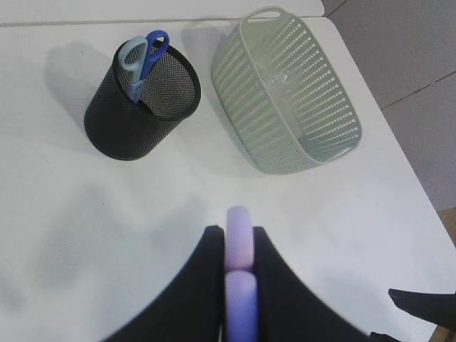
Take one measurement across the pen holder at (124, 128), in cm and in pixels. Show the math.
True span ~ 12.6 cm
Edge pixels: (116, 158), (172, 48)
Span in the image = sqrt((172 - 116)**2 + (158 - 48)**2) = 123 px
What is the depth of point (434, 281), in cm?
62.5
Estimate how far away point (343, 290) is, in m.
0.49
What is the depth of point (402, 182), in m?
0.68
